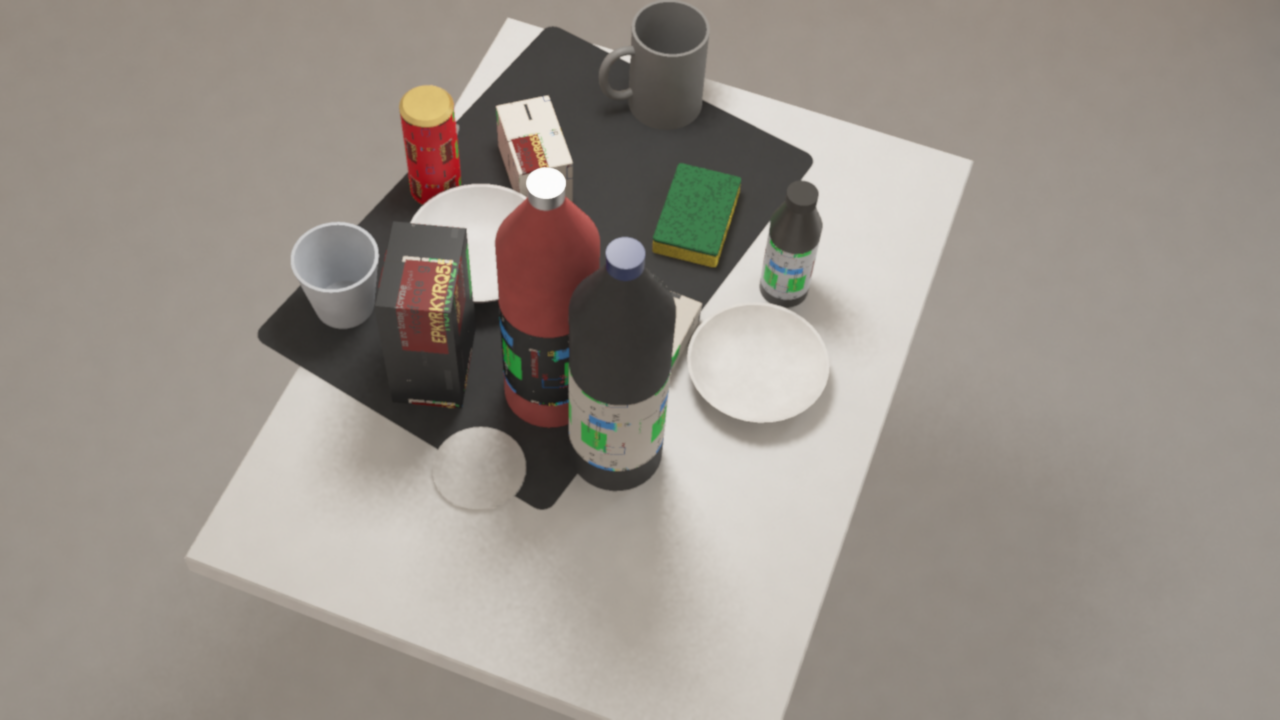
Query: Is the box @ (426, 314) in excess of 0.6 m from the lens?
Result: yes
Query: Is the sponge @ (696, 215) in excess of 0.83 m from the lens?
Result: yes
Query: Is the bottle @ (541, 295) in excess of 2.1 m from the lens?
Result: no
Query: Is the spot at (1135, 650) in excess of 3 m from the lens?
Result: no
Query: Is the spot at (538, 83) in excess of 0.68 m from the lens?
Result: yes
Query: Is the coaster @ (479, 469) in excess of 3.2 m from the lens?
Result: no
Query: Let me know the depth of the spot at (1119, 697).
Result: I'd say 2.09 m.
